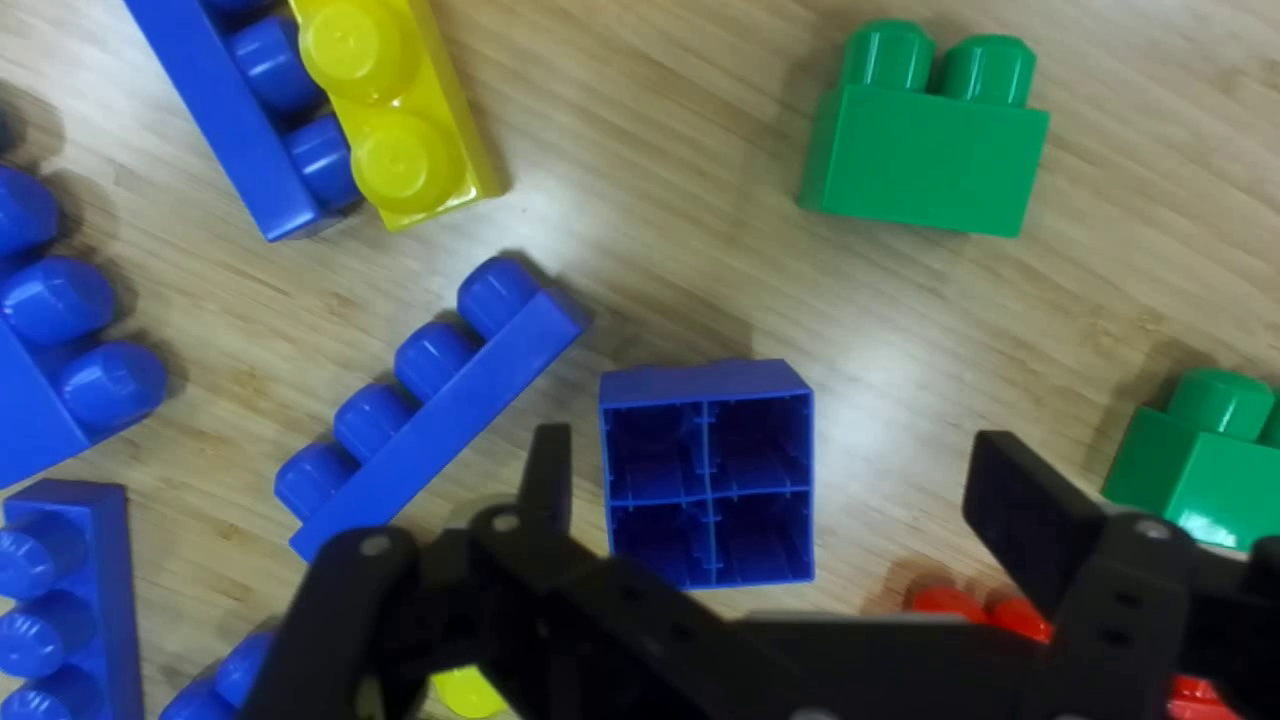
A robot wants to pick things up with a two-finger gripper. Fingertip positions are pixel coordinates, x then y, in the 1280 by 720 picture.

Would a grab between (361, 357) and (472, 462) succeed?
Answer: Yes

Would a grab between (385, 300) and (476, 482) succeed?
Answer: Yes

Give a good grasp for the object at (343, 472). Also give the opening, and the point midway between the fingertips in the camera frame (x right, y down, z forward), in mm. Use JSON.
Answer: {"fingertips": [[365, 341], [488, 456]], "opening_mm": 61, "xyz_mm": [-77, 14, 268]}

